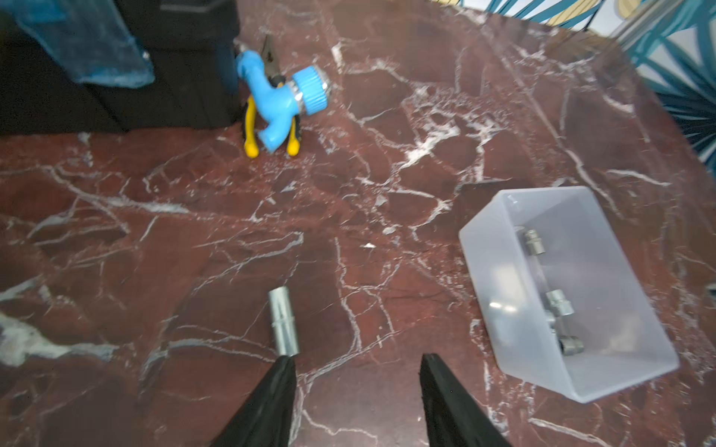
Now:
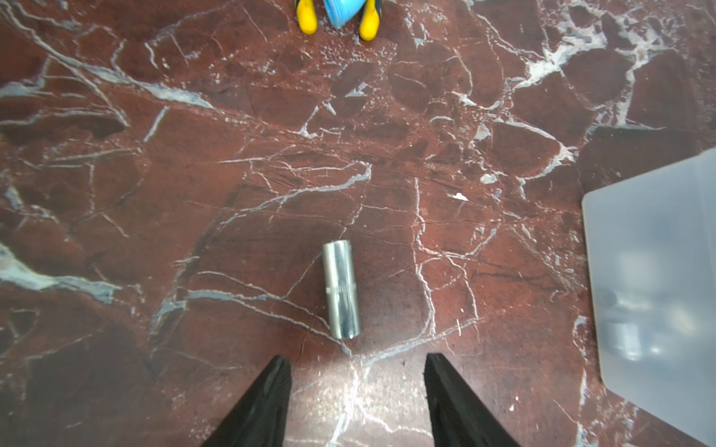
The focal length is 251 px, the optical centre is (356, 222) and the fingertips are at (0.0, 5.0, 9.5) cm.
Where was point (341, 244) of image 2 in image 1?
[281, 290]
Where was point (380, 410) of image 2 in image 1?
[322, 417]
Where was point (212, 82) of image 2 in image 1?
[188, 196]
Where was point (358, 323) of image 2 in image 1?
[299, 347]
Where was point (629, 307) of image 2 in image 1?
[497, 306]
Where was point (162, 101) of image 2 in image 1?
[153, 213]
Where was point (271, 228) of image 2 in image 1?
[231, 287]
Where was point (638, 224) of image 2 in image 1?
[496, 244]
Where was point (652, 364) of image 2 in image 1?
[524, 347]
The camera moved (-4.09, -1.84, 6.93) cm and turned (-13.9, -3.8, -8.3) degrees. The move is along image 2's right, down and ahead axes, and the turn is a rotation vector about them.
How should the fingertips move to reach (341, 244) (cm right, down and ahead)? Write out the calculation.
Match in image 1: (281, 290)
Lens distortion: small
With the camera's turn undone = (281, 290) rotated by (13.9, 3.8, 8.3) degrees = (296, 217)
Disparity in x = 296 - 341 = -45 px
Pixels from centre = 296 - 356 = -60 px
Depth = (focal length * move right - pixels from centre * move ahead) / disparity = (251 * (-4.09) - (-60) * 6.93) / (-45) = (-1026.59 - (-415.8)) / (-45) = -610.79 / (-45) = 13.6 cm
Right of the camera = (x - centre x) * depth / focal length = (341 - 356) * 13.6 / 251 = -0.8 cm
Down from the camera = (y - centre y) * depth / focal length = (244 - 222) * 13.6 / 251 = 1.2 cm
From the fingertips = (right, down, depth) - fingertips = (-0.8, 1.2, 13.6) - (0.0, 5.0, 9.5) = (-0.8, -3.8, 4.1) cm
Between the fingers? no
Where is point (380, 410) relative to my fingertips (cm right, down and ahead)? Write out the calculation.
Match in image 1: (322, 417)
Lens distortion: small
With the camera's turn undone = (322, 417) rotated by (13.9, 3.8, 8.3) degrees = (322, 328)
Disparity in y = 328 - 410 = -82 px
Pixels from centre = 328 - 222 = 106 px
Depth = (focal length * move down - pixels from centre * move ahead) / disparity = (251 * (-1.84) - 106 * 6.93) / (-82) = (-461.84 - 734.58) / (-82) = -1196.42 / (-82) = 14.6 cm
Right of the camera ~ 1.4 cm
Down from the camera ~ 10.3 cm
From the fingertips = (right, down, depth) - fingertips = (1.4, 10.3, 14.6) - (0.0, 5.0, 9.5) = (1.4, 5.3, 5.1) cm
Between the fingers? no
